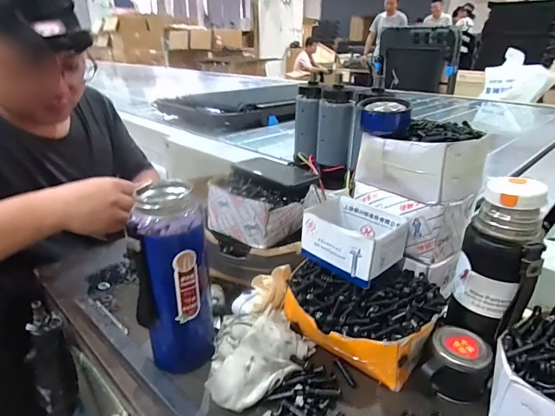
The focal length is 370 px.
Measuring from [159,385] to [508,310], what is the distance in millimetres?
397

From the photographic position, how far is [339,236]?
1.497ft

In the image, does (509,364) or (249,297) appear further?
(249,297)

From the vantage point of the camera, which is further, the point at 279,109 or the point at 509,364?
the point at 279,109

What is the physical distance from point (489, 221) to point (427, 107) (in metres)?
1.818

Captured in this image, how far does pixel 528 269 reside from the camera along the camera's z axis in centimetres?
37.2

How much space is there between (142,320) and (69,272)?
30.7cm

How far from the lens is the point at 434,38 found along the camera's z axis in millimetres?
2157

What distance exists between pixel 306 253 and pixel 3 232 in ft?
1.492

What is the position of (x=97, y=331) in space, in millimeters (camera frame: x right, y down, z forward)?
(-245, 168, 502)

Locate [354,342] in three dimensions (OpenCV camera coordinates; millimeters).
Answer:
(85, 149, 407)

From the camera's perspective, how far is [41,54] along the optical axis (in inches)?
23.96

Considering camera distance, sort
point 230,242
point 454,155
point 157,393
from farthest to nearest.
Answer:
point 230,242 > point 454,155 > point 157,393

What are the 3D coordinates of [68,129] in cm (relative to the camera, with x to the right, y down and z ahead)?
(-47.1, -17.7, 83.2)

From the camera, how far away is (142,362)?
0.446 metres

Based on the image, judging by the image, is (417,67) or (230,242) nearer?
(230,242)

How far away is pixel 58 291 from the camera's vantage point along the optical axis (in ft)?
1.909

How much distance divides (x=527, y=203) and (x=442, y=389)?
223 millimetres

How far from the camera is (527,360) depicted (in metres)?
0.351

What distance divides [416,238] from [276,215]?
0.666 feet

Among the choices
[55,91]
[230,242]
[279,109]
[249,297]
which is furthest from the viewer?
[279,109]

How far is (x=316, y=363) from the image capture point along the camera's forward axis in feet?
1.437

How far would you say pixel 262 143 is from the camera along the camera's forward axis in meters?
1.175
